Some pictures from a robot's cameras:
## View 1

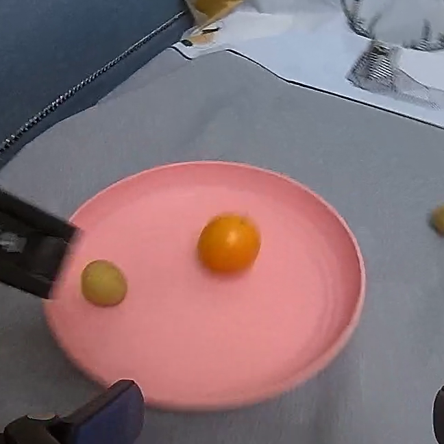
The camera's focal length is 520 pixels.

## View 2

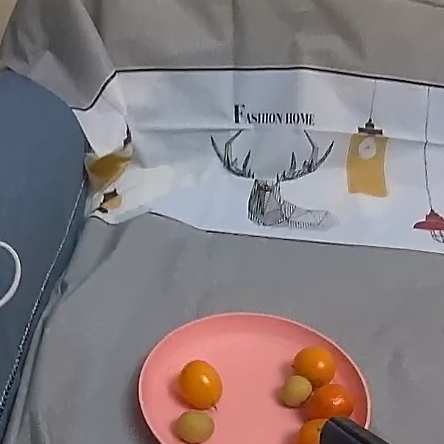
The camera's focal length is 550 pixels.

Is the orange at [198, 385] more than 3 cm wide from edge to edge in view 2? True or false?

true

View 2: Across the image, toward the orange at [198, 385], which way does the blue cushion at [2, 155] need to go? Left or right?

right

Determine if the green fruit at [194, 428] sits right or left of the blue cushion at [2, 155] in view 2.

right

